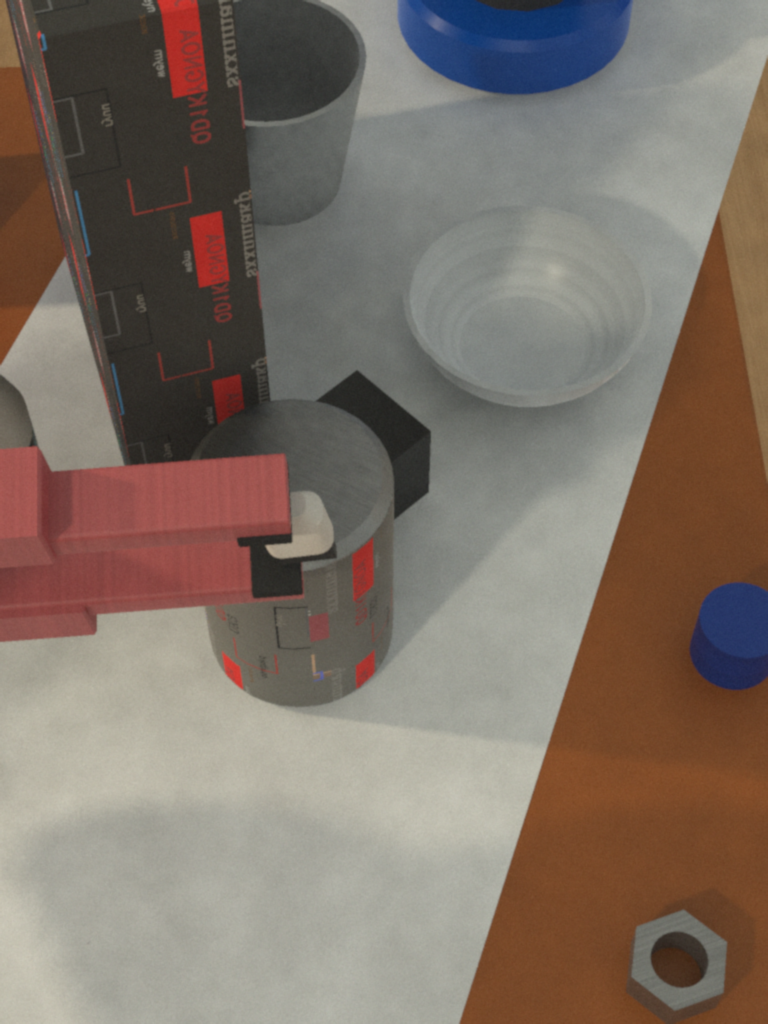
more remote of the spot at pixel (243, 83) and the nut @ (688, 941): the spot at pixel (243, 83)
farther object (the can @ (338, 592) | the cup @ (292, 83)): the cup
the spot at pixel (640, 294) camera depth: 75.2 centimeters
